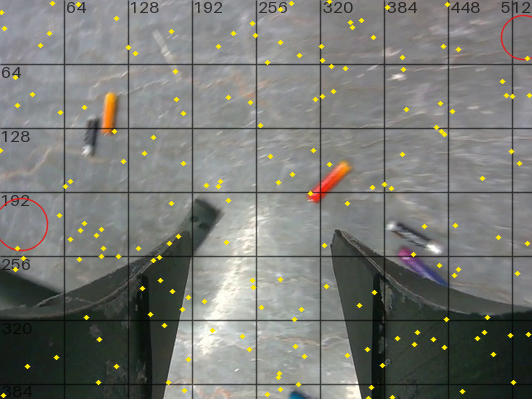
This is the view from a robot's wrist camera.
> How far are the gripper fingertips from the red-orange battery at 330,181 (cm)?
13.9 centimeters
